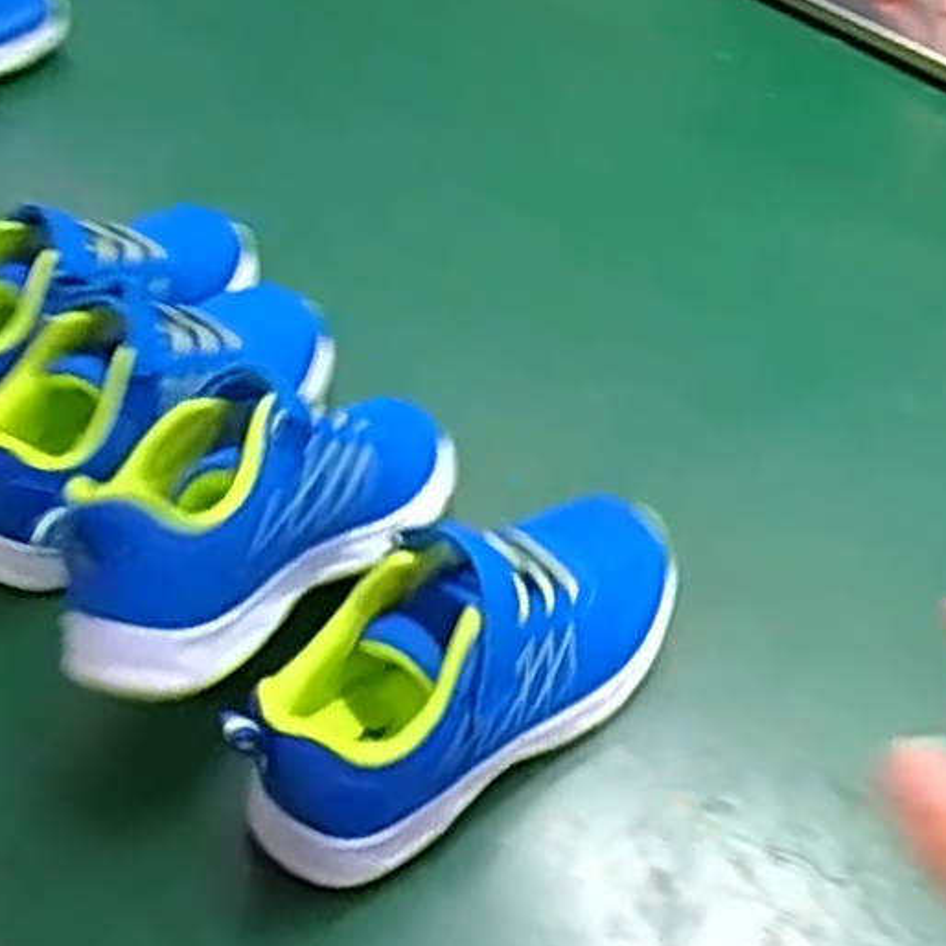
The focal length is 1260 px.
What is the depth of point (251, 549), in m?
0.467
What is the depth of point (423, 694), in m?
0.436
